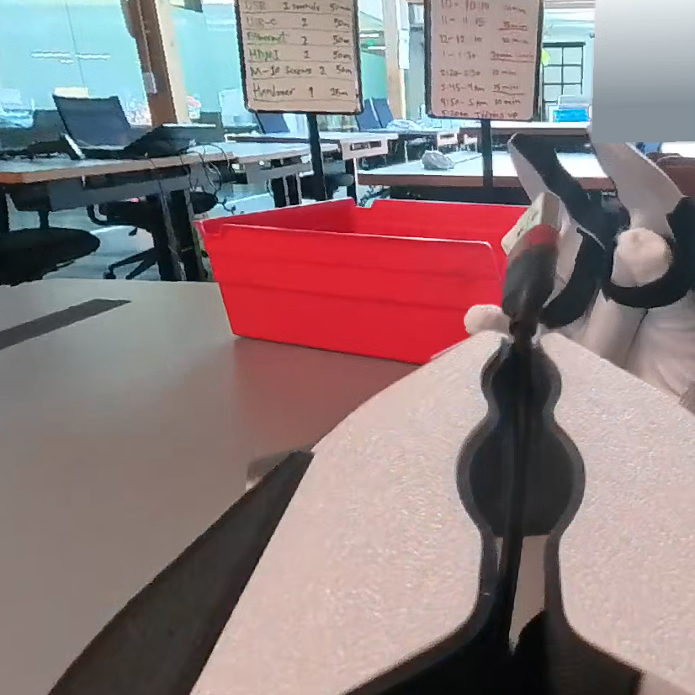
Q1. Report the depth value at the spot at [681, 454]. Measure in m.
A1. 0.084 m

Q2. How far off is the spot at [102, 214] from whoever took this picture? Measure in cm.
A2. 417.0 cm

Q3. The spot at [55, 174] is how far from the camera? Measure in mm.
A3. 2439 mm

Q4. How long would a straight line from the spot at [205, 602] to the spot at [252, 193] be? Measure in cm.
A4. 518.8 cm

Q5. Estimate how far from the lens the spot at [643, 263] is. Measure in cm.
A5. 29.4 cm

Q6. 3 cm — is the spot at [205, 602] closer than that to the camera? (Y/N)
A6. N

